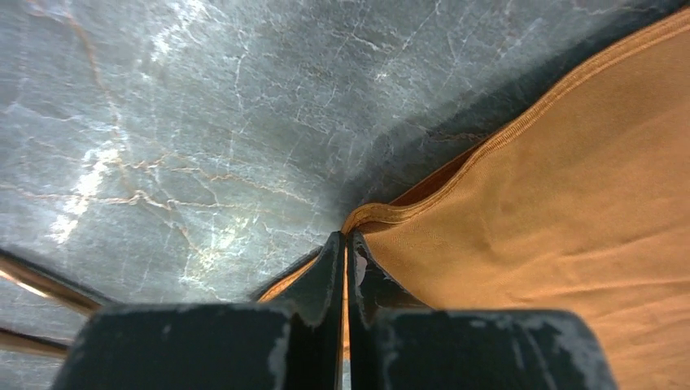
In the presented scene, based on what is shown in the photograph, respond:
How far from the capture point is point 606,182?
15.1 centimetres

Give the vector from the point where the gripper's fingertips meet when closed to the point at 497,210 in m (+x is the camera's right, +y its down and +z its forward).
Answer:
(0.067, -0.012, 0.007)

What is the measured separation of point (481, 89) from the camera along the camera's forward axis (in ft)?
0.403

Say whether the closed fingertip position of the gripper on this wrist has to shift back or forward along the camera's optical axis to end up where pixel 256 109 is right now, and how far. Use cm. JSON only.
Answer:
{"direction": "back", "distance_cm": 2.9}

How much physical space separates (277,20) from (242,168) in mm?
56

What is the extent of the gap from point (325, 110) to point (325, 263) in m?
0.053

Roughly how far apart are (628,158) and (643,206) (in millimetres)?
34

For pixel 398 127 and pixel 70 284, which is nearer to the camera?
pixel 398 127

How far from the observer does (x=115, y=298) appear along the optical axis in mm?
177

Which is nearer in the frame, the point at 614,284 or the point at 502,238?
the point at 502,238

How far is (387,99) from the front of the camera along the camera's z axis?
12.2 cm

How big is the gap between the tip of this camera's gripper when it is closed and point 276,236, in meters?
0.034

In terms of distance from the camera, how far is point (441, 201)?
0.491 ft

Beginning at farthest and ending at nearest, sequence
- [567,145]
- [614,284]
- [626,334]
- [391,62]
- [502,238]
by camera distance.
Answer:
[626,334] > [614,284] > [502,238] > [567,145] > [391,62]

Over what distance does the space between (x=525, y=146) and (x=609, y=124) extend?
33 millimetres

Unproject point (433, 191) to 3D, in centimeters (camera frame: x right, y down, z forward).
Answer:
(3.5, -0.2, 14.8)

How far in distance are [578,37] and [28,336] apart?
11.54 inches

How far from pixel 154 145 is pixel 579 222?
185 mm

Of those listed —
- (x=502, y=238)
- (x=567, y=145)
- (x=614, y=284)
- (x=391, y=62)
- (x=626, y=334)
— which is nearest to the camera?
(x=391, y=62)

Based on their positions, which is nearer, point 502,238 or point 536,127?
point 536,127

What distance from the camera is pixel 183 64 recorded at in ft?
0.356

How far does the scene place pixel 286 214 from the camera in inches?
5.98

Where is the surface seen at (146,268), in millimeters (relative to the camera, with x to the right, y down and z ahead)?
(-97, 34, 166)

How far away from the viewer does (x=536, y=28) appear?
0.111 m

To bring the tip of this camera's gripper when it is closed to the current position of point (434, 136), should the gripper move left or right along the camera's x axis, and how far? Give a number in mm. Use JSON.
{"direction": "right", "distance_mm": 34}

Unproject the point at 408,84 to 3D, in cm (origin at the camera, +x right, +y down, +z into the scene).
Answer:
(2.0, -3.8, 12.0)

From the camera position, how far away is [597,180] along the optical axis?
0.494ft
